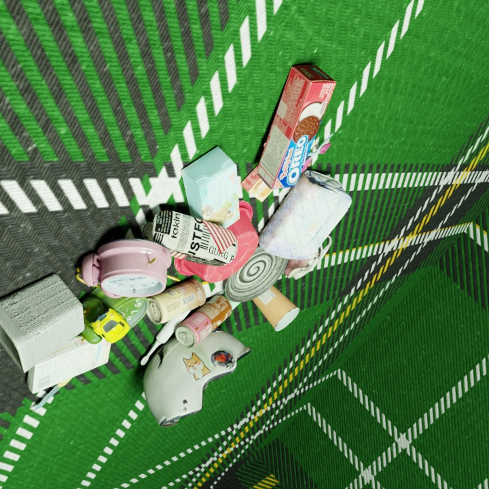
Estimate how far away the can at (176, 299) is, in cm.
124.4
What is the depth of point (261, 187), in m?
1.14
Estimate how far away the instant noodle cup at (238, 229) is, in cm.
120.4
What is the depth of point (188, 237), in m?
1.00
